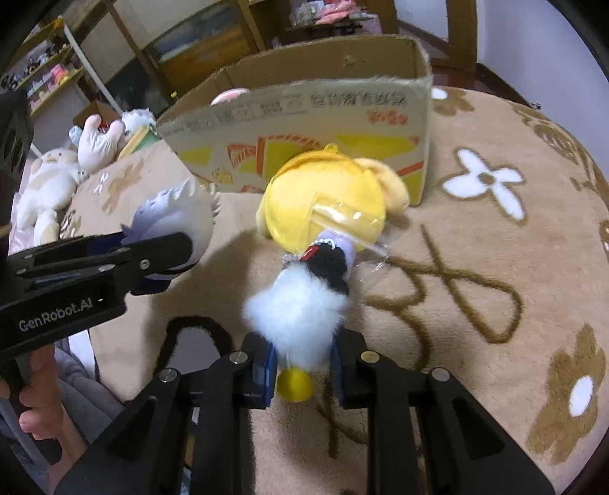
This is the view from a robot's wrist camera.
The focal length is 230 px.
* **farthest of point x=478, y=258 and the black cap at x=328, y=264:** Point x=478, y=258
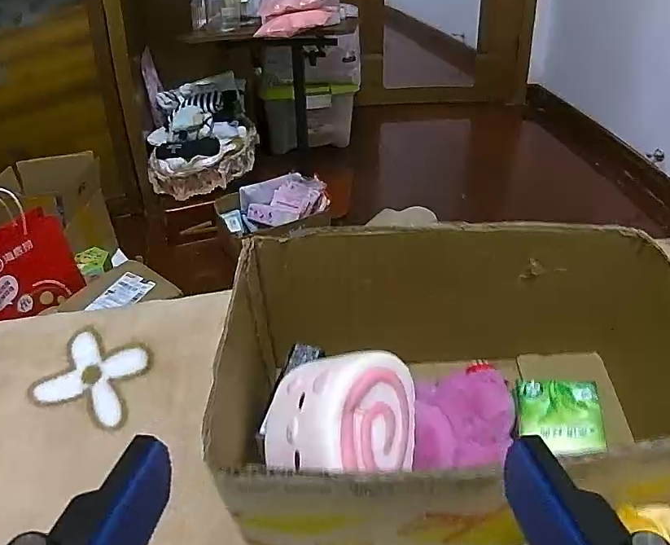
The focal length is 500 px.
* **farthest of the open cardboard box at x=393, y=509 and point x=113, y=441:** Point x=113, y=441
